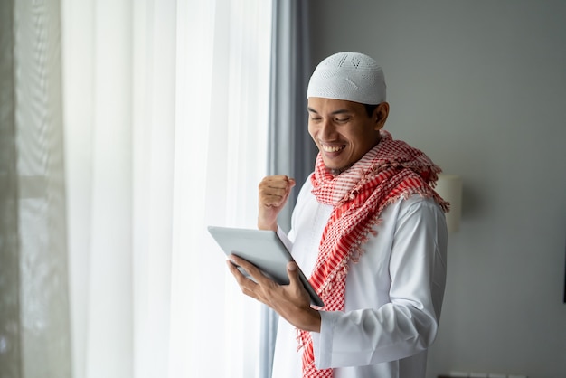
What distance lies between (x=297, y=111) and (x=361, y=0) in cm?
100

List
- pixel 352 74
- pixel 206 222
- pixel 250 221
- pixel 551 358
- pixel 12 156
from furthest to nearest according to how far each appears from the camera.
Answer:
pixel 551 358, pixel 250 221, pixel 206 222, pixel 352 74, pixel 12 156

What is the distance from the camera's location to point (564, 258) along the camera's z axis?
9.84 feet

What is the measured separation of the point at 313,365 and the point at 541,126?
225 centimetres

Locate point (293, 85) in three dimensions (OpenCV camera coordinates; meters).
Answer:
(0.05, -0.49, 2.50)

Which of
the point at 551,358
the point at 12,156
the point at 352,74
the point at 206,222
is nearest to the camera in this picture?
the point at 12,156

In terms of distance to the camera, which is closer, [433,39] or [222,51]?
[222,51]

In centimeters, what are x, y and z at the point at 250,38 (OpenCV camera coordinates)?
(-13, -60, 213)

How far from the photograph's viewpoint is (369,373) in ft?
4.57

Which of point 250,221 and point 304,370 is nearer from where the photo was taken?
point 304,370

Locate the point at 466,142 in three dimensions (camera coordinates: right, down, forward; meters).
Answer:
(1.06, -0.27, 3.07)

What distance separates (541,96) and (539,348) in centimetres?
143

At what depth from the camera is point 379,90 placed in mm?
1424

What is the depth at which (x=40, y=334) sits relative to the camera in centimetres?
86

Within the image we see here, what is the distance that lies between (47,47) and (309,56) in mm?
2149

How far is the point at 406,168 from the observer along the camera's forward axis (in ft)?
4.66

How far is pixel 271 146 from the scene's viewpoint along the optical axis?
90.3 inches

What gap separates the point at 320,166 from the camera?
1588 millimetres

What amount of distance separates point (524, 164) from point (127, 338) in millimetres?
2570

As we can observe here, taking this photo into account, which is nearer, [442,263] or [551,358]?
[442,263]

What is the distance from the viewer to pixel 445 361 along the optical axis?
314 centimetres

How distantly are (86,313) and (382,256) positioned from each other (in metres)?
0.71

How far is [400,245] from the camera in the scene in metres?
1.30
